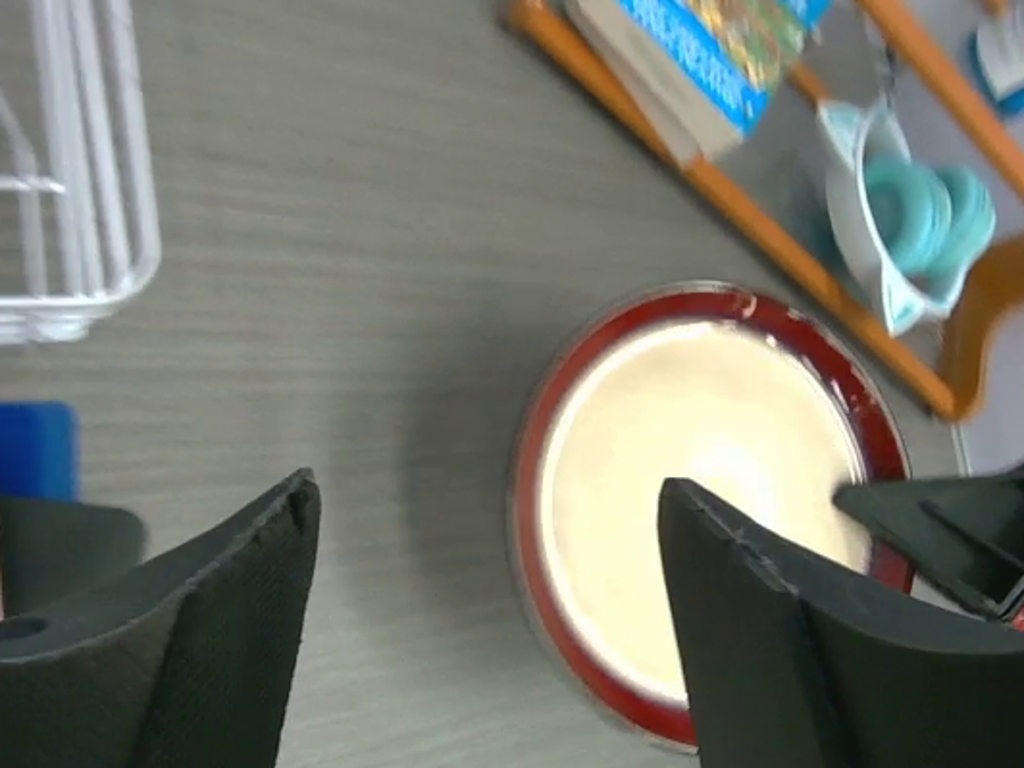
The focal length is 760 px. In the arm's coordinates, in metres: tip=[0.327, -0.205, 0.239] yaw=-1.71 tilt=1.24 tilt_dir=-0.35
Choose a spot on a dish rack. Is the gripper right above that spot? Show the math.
Dish rack: pixel (25, 197)
Spot straight below the gripper: (240, 574)
Gap right in the image ≈ -0.105 m
Gap up in the image ≈ 0.149 m
Image right, in the arm's axes = (cos(yaw), sin(yaw)) = (cos(-1.71), sin(-1.71)) = (-0.139, -0.990)
Image up, in the arm's axes = (-sin(yaw), cos(yaw)) = (0.990, -0.139)
Move = gap right · image right + gap up · image up = -0.105 · (-0.139, -0.990) + 0.149 · (0.990, -0.139) = (0.162, 0.083) m
Target = tip + move = (0.327, -0.205) + (0.162, 0.083) = (0.489, -0.122) m
Length of the move = √(0.162² + 0.083²) = 0.182 m
Lined up (within 0.02 m)? 0.182 ≥ 0.02, so no
